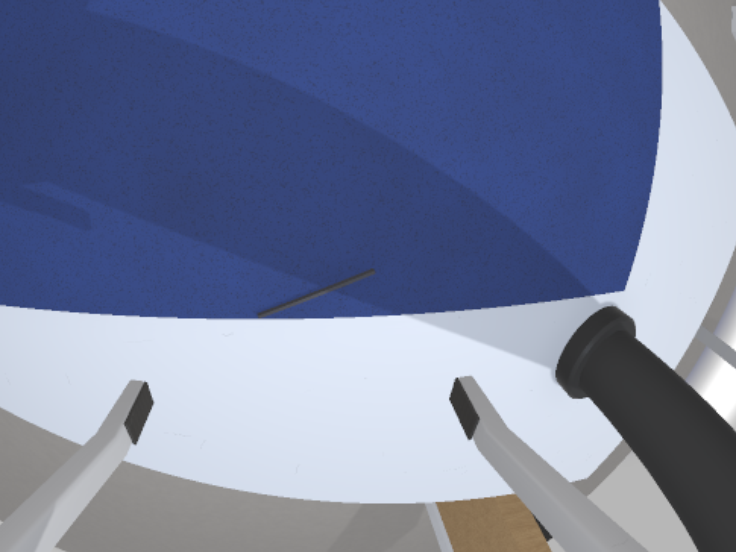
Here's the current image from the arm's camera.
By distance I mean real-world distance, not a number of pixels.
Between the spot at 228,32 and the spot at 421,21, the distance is 9.6 cm.
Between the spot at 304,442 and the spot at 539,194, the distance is 24.1 cm.
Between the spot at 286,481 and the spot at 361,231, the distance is 23.4 cm.
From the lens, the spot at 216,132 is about 15.0 cm away.
